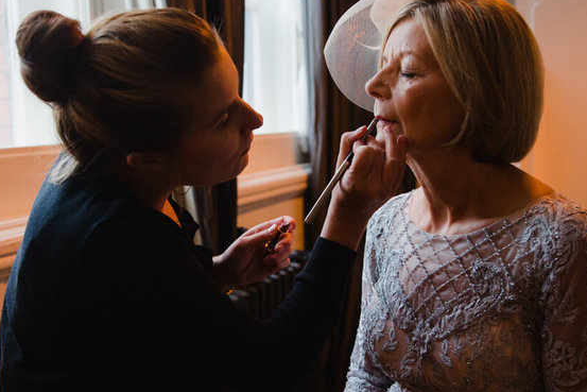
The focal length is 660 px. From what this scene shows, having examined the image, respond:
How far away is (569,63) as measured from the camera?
298 cm

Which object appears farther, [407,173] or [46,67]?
[407,173]

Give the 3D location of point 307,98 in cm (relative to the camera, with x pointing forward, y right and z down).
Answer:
(285, 6, -42)

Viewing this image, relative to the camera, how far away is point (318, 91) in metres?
2.76

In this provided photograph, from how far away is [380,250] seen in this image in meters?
1.34

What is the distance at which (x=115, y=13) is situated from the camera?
0.94 metres

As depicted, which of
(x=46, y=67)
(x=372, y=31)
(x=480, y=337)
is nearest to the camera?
(x=46, y=67)

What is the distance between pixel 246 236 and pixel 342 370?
177 cm

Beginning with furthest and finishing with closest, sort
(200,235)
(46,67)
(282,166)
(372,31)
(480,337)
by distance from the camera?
1. (282,166)
2. (200,235)
3. (372,31)
4. (480,337)
5. (46,67)

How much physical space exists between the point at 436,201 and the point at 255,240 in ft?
1.16

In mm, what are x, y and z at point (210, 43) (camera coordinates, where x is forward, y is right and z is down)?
(927, -114, -210)

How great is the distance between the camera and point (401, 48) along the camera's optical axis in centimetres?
120

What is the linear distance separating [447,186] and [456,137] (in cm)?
10

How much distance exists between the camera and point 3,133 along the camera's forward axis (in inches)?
68.9

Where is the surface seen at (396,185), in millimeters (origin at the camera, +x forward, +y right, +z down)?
(1063, 167, -16)

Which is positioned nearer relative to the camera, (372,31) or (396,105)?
(396,105)

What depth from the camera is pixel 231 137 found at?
3.21 ft

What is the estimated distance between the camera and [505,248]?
1085mm

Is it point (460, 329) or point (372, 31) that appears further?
point (372, 31)

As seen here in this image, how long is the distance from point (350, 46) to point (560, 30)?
1.90 metres

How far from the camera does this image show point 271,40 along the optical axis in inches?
119

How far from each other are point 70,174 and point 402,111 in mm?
588

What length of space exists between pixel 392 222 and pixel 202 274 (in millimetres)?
607
